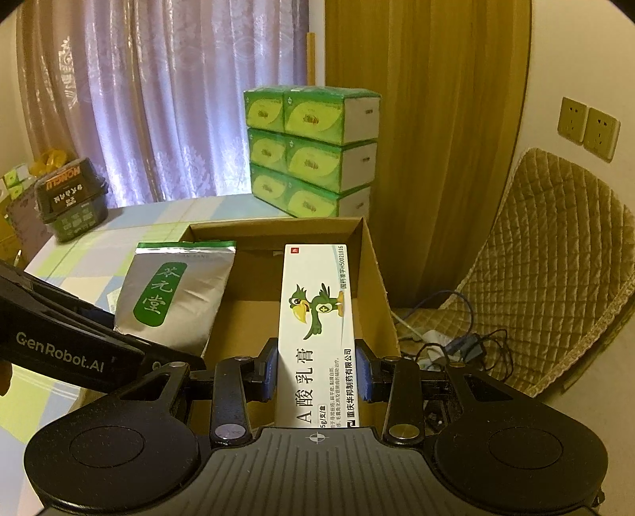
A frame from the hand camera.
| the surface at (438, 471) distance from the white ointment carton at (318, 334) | 3.8 inches |
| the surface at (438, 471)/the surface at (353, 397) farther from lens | The surface at (353, 397) |
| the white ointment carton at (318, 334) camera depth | 5.4 inches |
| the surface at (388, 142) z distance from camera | 23.6 inches |
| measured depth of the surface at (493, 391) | 2.7 inches |
